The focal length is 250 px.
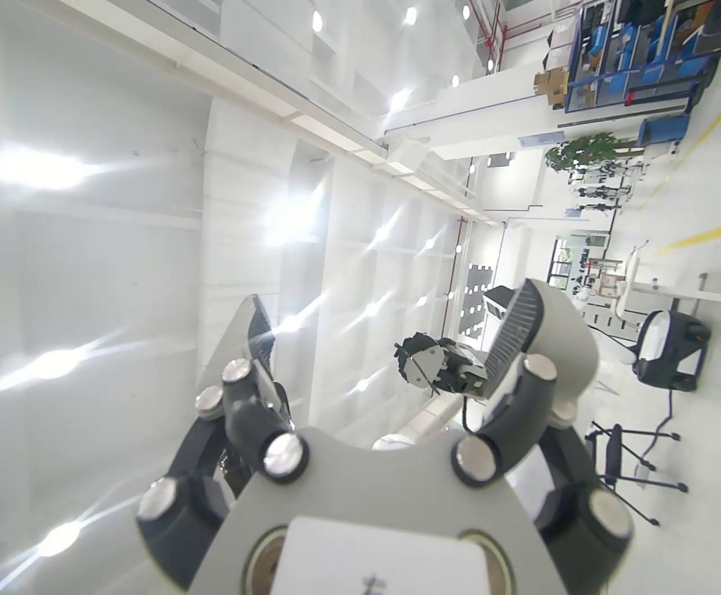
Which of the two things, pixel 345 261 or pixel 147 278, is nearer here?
pixel 147 278

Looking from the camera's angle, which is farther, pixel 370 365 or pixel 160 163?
pixel 370 365

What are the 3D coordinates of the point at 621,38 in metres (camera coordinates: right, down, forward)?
(3.124, -3.129, 3.248)

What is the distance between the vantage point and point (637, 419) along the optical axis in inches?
110.71

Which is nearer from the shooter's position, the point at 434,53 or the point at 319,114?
the point at 319,114

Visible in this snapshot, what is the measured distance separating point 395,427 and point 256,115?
754.0 cm

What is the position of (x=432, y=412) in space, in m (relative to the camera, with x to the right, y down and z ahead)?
(1.342, 3.578, 6.669)

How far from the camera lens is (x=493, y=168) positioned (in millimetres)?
8274

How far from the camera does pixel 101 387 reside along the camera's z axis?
3214mm

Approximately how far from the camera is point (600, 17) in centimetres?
334.7

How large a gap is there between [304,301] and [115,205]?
2.96 metres

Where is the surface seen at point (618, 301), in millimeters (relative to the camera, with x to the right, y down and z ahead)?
(2220, 217, 2360)

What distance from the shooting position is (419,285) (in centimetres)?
754.0

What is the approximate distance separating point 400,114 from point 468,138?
1715 millimetres

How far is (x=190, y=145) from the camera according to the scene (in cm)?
352.9

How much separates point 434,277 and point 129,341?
22.325ft

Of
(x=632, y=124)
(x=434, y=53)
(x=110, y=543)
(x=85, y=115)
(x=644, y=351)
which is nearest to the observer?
(x=644, y=351)

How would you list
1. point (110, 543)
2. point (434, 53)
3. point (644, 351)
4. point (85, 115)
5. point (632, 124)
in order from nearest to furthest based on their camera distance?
point (644, 351) → point (85, 115) → point (110, 543) → point (632, 124) → point (434, 53)

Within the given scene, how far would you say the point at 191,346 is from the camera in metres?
3.89

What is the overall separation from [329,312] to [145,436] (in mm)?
3229

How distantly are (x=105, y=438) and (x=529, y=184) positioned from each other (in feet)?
33.97

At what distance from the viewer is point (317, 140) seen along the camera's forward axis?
4688 mm

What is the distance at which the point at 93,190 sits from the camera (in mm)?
2956
